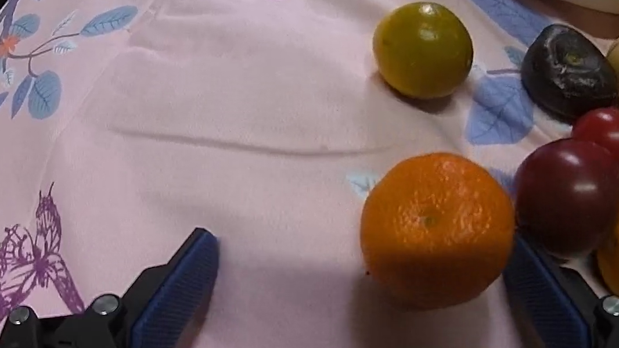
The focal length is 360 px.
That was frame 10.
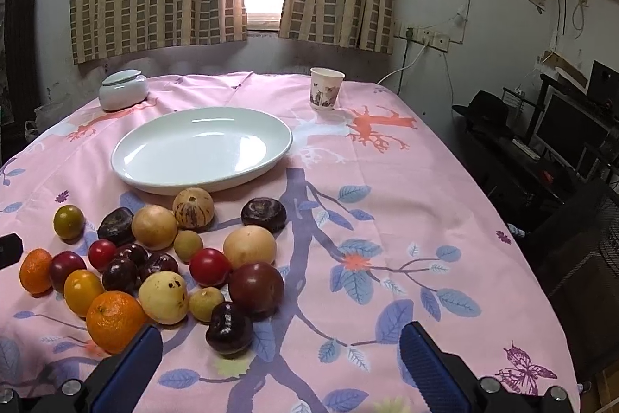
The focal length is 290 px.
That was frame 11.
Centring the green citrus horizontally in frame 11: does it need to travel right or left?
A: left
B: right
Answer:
B
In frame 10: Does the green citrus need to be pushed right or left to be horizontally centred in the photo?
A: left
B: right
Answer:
A
